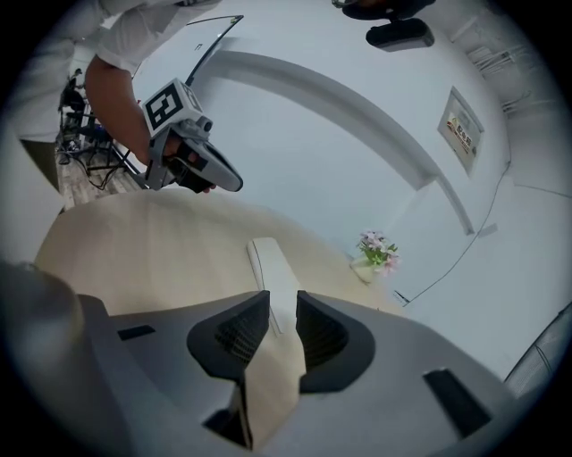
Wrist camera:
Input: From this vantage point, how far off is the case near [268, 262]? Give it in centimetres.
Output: 21.4
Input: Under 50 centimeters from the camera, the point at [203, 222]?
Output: Yes.
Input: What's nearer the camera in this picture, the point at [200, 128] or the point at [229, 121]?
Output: point at [200, 128]
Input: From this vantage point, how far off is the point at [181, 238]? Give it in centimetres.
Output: 16.8
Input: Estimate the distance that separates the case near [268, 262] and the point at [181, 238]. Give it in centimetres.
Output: 13.7
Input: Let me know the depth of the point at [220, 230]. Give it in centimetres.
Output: 24.2
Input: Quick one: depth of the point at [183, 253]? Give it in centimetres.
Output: 15.2
